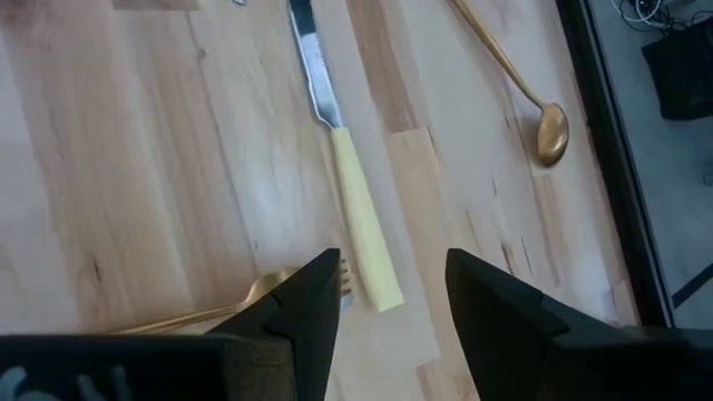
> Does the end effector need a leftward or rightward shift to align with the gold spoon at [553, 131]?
Right
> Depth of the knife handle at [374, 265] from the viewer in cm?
22.1 centimetres
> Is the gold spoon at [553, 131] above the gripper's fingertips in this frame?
Yes
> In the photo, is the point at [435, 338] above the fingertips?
No
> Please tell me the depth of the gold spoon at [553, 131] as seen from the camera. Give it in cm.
29.4 centimetres
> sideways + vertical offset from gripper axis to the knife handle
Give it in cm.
0.4 centimetres left; 5.8 centimetres down
